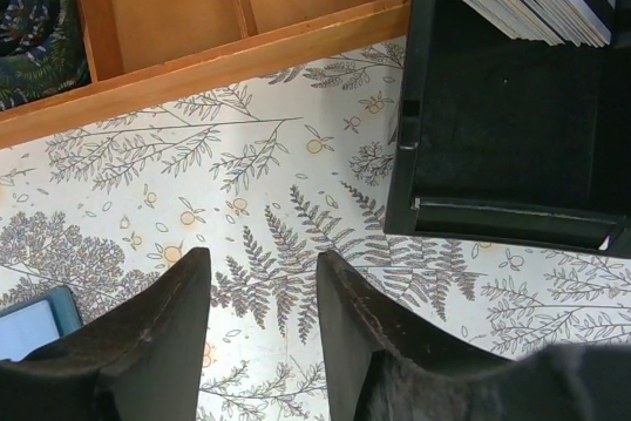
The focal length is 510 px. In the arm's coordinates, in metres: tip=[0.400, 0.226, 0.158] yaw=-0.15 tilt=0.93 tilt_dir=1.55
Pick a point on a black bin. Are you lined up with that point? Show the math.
Black bin: pixel (555, 155)
Spot straight below the gripper: (309, 242)
Offset right in the image ≈ 0.135 m
Offset up in the image ≈ 0.047 m
Image right, in the arm's axes = (cos(yaw), sin(yaw)) = (cos(-0.15), sin(-0.15)) = (0.989, -0.149)
Image up, in the arm's axes = (-sin(yaw), cos(yaw)) = (0.149, 0.989)
Move = offset right × image right + offset up × image up = 0.135 × (0.989, -0.149) + 0.047 × (0.149, 0.989) = (0.141, 0.026) m
Goal = tip + move = (0.400, 0.226) + (0.141, 0.026) = (0.541, 0.252) m
Length of the move = √(0.141² + 0.026²) = 0.143 m
Lined up (within 0.02 m)? 0.143 ≥ 0.02, so no
